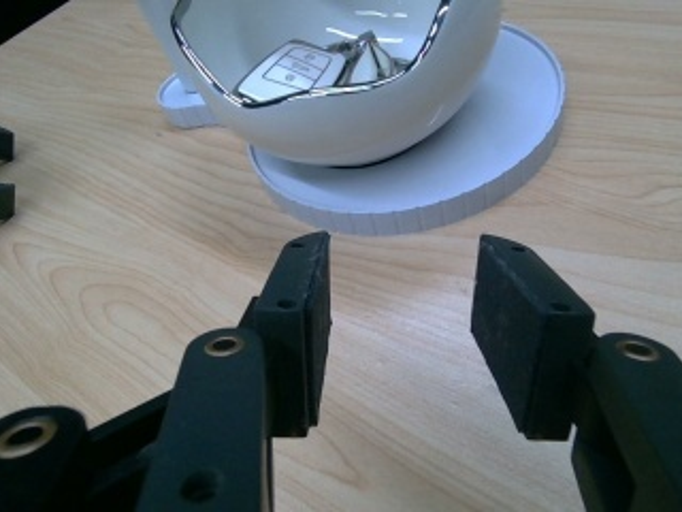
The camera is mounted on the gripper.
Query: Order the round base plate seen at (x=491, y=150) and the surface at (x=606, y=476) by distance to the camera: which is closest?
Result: the surface at (x=606, y=476)
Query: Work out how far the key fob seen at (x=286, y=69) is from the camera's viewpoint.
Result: ~22.7 centimeters
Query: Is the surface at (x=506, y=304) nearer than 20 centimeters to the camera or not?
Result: yes
